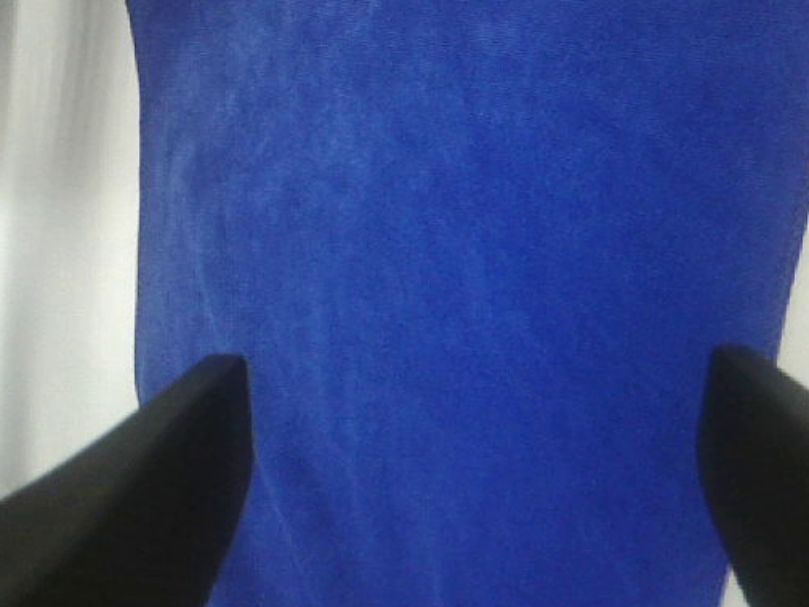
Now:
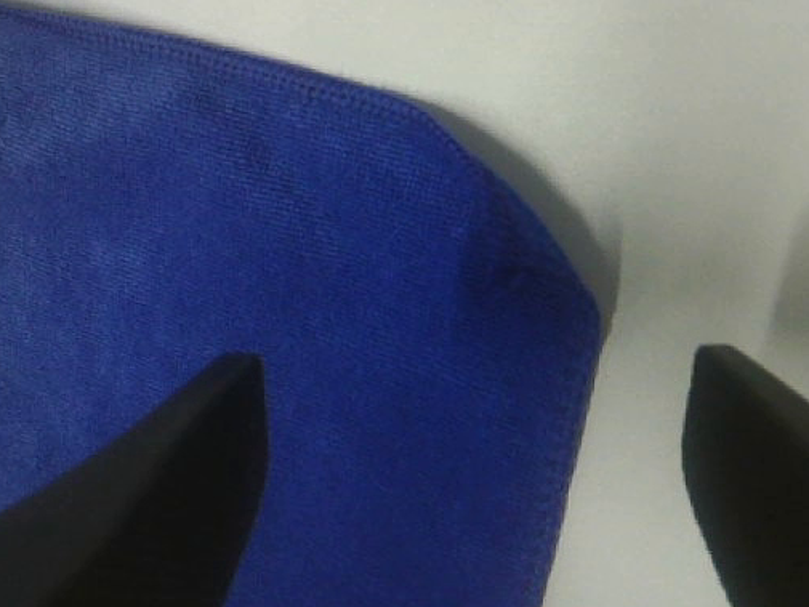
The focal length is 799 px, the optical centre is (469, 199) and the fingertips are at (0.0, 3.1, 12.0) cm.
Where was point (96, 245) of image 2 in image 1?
[481, 26]
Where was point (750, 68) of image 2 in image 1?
out of view
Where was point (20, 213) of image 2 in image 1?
[425, 14]
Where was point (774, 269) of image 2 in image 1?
out of view
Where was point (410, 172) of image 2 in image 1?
out of view
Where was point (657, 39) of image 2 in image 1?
out of view
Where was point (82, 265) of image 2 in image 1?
[470, 41]
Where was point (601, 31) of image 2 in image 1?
out of view
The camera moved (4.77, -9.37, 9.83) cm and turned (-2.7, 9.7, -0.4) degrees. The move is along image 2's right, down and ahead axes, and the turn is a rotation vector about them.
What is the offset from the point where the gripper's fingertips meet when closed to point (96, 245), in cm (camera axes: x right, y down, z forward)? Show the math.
Match in image 1: (481, 26)
Lens distortion: small
Without the rotation = (481, 26) rotated by (2.7, -9.7, 0.4) degrees = (345, -17)
Shift in y = -17 - 245 = -262 px
Pixels from centre = -17 - 199 = -216 px
Depth = (focal length * move down - pixels from centre * move ahead) / shift = (799 * (-9.37) - (-216) * 9.83) / (-262) = (-7486.63 - (-2123.28)) / (-262) = -5363.35 / (-262) = 20.5 cm
Right of the camera = (x - centre x) * depth / focal length = (96 - 469) * 20.5 / 799 = -9.6 cm
Down from the camera = (y - centre y) * depth / focal length = (245 - 199) * 20.5 / 799 = 1.2 cm
From the fingertips = (right, down, depth) - fingertips = (-9.6, 1.2, 20.5) - (0.0, 3.1, 12.0) = (-9.6, -1.9, 8.5) cm
Is that point where the fingertips would close? no
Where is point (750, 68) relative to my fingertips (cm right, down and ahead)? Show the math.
Match in image 1: out of view, so can't triangulate
Depth by eye ≈ 13.9 cm
Right of the camera = (x - centre x) * depth / focal length = (750 - 469) * 13.9 / 799 = 4.9 cm
Down from the camera = (y - centre y) * depth / focal length = (68 - 199) * 13.9 / 799 = -2.3 cm
From the fingertips = (right, down, depth) - fingertips = (4.9, -2.3, 13.9) - (0.0, 3.1, 12.0) = (4.9, -5.4, 1.9) cm
Is that point where the fingertips would close? no
